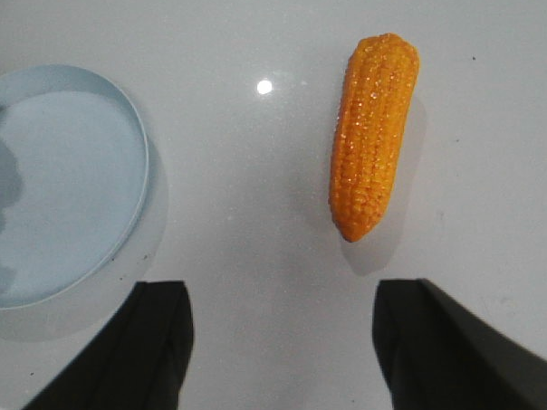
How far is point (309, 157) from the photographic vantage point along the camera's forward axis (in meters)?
0.317

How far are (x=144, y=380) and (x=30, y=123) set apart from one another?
342mm

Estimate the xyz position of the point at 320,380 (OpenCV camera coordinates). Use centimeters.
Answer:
(2.8, 10.6, 27.5)

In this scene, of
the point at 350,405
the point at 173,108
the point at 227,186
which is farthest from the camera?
the point at 173,108

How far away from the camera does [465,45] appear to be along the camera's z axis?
324 millimetres

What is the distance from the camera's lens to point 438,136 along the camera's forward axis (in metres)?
0.307

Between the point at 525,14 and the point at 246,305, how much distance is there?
0.943 ft

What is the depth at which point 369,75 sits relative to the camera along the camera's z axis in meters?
0.282

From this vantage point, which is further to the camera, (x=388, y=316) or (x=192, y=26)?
(x=192, y=26)

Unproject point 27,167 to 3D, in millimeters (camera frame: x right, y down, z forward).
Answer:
(-189, -29, 345)

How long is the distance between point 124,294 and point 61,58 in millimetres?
209

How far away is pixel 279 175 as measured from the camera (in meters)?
0.316

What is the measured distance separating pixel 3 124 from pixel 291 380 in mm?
298

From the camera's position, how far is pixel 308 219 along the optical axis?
30.4cm

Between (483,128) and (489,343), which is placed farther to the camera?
(483,128)

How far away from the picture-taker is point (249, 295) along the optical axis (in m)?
0.295

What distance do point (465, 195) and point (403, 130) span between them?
6.1cm

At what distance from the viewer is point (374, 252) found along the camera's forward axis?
0.292 m

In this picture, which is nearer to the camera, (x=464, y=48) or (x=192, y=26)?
(x=464, y=48)

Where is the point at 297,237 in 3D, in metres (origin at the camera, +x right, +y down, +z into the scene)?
(0.016, 0.022, 0.301)

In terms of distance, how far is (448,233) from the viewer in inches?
11.35

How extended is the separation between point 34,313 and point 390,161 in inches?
10.23

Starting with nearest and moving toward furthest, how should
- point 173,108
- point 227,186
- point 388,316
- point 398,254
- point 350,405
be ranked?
point 388,316
point 350,405
point 398,254
point 227,186
point 173,108
